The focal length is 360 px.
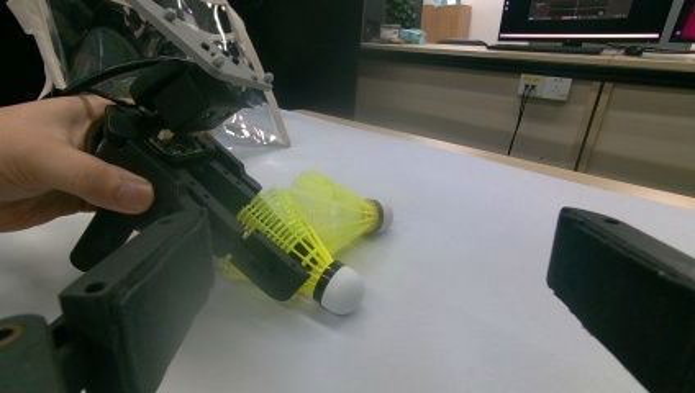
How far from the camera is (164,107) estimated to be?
190 millimetres

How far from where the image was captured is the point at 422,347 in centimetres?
18.6

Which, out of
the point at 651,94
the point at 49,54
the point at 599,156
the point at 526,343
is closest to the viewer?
the point at 526,343

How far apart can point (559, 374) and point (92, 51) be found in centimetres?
45.4

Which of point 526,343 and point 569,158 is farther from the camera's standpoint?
point 569,158

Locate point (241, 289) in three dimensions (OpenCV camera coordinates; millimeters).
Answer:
(-66, 59, 224)

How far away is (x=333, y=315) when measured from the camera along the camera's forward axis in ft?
0.676

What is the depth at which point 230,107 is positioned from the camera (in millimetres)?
206

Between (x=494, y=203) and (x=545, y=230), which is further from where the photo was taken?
(x=494, y=203)

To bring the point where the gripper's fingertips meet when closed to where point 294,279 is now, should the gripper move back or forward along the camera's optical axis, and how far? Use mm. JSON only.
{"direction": "forward", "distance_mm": 80}

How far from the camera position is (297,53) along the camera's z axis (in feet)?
3.615

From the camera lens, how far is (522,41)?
4.969ft

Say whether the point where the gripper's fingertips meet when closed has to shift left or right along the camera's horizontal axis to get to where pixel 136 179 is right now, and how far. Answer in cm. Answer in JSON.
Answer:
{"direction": "left", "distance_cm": 11.5}

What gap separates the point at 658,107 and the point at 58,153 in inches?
54.19

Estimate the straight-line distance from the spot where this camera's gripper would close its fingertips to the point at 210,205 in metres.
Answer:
0.111

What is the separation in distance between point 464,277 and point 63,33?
1.314ft

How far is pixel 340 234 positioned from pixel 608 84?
48.54 inches

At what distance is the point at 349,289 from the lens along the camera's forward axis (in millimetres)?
197

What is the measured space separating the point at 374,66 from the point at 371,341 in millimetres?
1596

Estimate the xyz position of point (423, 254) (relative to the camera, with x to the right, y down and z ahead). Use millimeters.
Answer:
(57, 43, 263)

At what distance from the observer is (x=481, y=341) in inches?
7.48

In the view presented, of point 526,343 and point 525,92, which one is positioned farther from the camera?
point 525,92

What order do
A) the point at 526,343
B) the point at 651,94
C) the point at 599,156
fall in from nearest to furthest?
the point at 526,343
the point at 651,94
the point at 599,156

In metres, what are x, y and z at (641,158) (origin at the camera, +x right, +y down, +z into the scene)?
(0.909, -0.117, 1.090)

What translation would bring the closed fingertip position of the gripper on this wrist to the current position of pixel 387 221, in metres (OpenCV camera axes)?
(0.023, 0.014, 0.168)

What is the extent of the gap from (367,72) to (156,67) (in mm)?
1579

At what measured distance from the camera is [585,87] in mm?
1129
